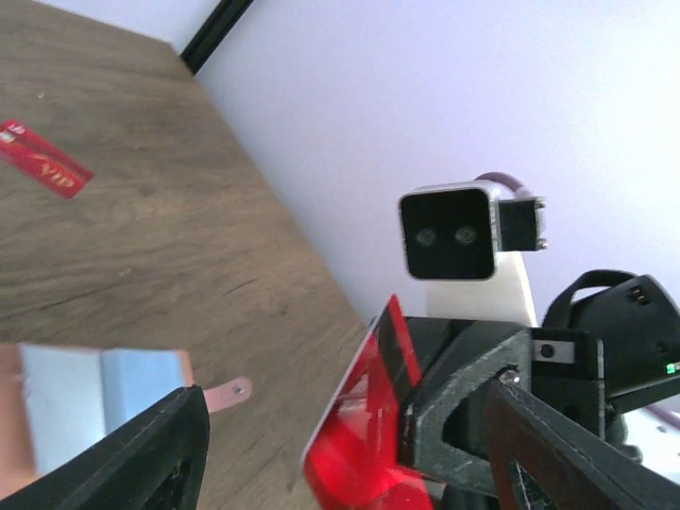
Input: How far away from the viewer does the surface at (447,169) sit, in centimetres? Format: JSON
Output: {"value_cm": 65}
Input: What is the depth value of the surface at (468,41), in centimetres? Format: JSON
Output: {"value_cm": 60}
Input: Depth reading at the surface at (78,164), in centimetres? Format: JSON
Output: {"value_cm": 43}
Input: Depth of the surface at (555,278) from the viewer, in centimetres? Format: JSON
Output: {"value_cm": 62}
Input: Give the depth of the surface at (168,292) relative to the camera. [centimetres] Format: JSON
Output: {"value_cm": 43}
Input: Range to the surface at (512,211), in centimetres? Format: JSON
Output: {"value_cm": 18}
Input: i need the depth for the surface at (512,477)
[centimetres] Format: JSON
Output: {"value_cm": 8}
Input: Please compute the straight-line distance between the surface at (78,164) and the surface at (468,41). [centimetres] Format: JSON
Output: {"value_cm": 54}
